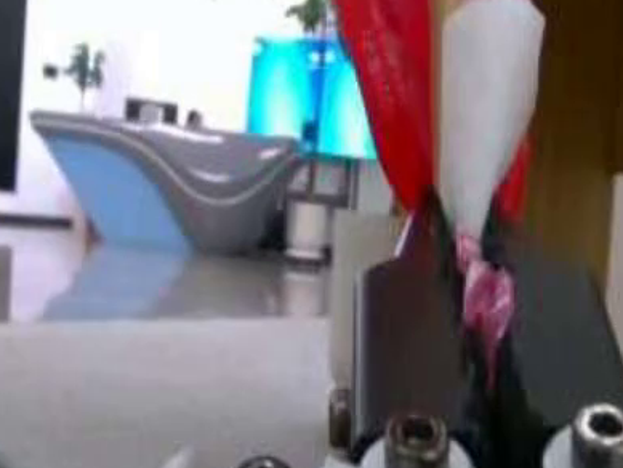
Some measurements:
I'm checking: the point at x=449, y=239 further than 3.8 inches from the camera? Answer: yes
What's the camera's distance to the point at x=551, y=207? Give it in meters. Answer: 0.877 meters
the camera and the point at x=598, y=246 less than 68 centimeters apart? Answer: no
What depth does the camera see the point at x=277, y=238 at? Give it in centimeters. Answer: 547.4 centimeters
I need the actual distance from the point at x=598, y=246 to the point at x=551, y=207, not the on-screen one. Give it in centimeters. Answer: 12.9 centimeters
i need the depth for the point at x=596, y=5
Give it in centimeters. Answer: 92.9 centimeters
